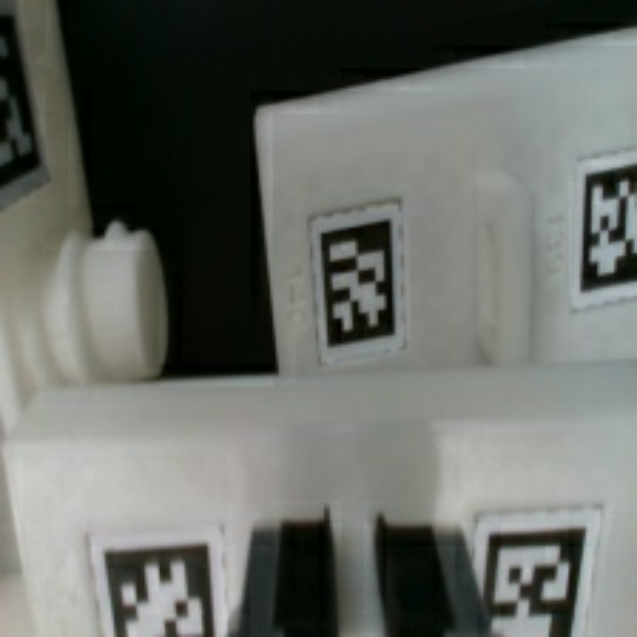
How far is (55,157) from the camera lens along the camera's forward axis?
0.118m

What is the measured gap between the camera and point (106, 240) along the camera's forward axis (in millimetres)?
106

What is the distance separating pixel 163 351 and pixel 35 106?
0.152 feet

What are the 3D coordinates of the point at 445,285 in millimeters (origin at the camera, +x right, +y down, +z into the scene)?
(35, -5, 130)

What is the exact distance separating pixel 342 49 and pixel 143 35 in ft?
0.182

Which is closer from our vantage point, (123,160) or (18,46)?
(18,46)

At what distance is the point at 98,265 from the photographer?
0.337 ft

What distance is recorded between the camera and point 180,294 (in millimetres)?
140

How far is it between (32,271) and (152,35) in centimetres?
4.8

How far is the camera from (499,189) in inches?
4.62

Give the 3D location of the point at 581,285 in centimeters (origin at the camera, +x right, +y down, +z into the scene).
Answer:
(7.6, -0.5, 13.2)

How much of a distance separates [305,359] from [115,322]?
2.07 inches

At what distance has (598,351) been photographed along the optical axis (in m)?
0.136

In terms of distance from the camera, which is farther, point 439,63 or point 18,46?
point 439,63

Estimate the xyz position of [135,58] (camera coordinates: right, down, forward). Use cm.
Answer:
(-5.2, -4.0, 12.6)

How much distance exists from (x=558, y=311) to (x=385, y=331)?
0.168 ft

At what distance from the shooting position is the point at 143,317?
0.342 ft

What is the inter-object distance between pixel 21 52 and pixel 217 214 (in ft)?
0.172

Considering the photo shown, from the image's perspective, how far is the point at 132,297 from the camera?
0.102m

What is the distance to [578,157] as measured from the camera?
12.6 cm

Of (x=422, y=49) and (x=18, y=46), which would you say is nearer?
(x=18, y=46)
